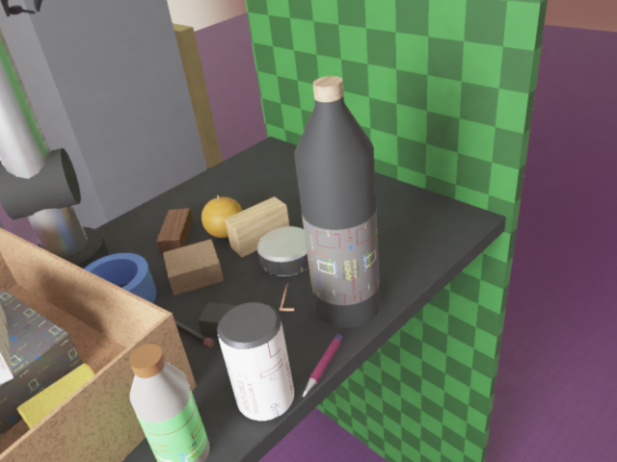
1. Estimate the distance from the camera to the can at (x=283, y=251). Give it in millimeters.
798 mm.
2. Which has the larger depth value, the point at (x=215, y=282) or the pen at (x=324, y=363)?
The point at (x=215, y=282).
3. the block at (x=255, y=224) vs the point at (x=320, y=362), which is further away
The block at (x=255, y=224).
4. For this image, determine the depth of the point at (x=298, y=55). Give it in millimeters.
1021 mm.
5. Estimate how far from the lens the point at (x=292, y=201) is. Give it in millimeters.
974 mm.
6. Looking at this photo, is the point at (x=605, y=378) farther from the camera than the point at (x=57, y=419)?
Yes.
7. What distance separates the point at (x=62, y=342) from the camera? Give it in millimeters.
650 mm.
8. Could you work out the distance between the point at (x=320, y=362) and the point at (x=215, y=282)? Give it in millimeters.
230 mm.
